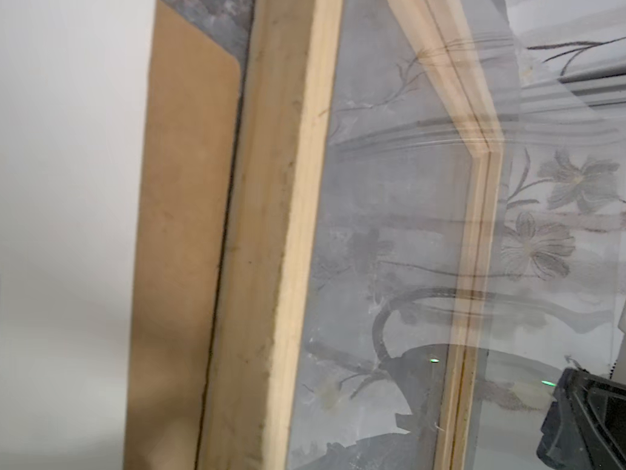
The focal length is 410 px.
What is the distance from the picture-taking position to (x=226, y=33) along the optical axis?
109 mm

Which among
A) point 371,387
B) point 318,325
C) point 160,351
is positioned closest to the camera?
point 160,351

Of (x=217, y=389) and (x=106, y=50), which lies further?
(x=217, y=389)

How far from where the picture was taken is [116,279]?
0.252ft

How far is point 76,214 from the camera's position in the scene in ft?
0.226

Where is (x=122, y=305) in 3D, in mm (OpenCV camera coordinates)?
(-40, 14, 78)

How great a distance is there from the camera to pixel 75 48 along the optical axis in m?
0.068

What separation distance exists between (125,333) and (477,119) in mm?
326

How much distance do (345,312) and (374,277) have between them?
0.033m

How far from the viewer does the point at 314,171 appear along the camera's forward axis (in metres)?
0.112

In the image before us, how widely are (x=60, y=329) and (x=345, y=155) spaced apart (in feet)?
0.431

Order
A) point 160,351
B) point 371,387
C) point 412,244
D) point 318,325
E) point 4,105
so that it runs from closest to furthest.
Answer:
point 4,105 < point 160,351 < point 318,325 < point 371,387 < point 412,244

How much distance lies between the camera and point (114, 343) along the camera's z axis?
7.6cm

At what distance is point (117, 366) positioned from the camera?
77 mm

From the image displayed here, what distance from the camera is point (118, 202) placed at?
77 millimetres

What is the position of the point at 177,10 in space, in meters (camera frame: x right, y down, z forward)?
(-0.032, -0.048, 0.094)

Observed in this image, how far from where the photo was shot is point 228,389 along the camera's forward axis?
10.3 cm

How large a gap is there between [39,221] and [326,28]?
3.35 inches

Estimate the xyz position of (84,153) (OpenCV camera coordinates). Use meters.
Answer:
(-0.042, -0.014, 0.070)

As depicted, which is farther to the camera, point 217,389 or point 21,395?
point 217,389

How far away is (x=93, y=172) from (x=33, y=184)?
1.2 cm

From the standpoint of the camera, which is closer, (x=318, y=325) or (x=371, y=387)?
(x=318, y=325)
